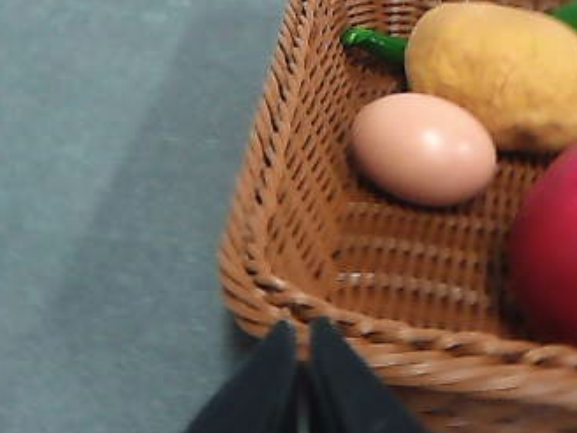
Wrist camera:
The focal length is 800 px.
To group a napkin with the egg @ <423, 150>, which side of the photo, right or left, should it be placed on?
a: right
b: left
a
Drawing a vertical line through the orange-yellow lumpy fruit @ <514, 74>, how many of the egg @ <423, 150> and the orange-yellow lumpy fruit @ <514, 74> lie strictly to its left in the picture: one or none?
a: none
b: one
b
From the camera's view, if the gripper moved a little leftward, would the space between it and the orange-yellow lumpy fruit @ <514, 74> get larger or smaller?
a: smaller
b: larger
b
